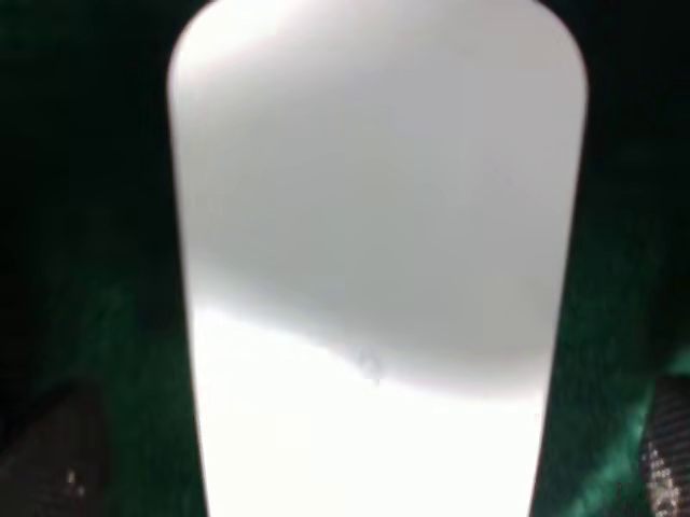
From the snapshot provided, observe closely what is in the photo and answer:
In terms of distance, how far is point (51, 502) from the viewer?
0.08 m

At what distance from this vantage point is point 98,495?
0.09m

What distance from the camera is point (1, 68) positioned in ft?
0.39

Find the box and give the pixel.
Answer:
(373, 217)
